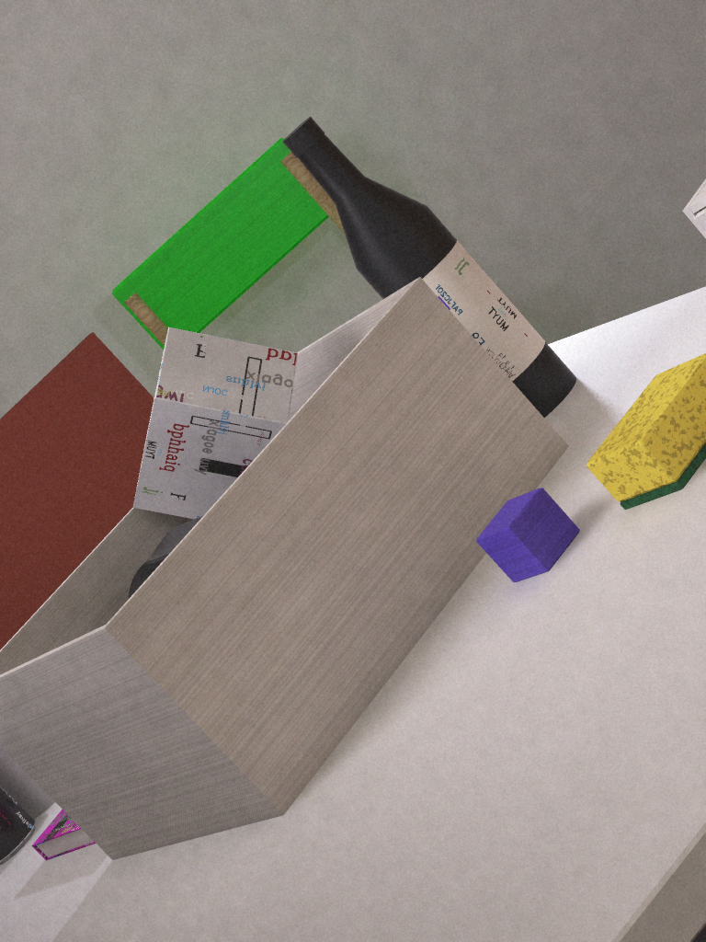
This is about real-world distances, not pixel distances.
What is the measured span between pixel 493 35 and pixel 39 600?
6.379 feet

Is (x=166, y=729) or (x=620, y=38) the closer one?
(x=166, y=729)

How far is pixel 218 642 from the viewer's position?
4.535 feet

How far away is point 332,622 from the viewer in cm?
143.2

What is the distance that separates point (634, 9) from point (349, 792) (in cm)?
311.1

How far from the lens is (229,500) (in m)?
1.42

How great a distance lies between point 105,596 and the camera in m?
1.63

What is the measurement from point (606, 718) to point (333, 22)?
10.461 ft

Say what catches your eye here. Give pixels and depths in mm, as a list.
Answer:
- cube (528,535): 1375 mm
- box (210,419): 1560 mm

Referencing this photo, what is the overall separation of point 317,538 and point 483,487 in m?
0.15

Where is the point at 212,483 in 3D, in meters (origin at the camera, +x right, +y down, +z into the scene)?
(-0.108, 0.010, 1.629)

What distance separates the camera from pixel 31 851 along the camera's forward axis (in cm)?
179.1

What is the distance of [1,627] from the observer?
102.98 inches

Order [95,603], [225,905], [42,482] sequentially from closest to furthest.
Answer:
[225,905]
[95,603]
[42,482]

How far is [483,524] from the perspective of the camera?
1521 millimetres

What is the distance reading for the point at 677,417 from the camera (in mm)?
1326

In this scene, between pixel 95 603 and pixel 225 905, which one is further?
pixel 95 603

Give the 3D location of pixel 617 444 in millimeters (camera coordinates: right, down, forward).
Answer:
(167, -17, 1340)
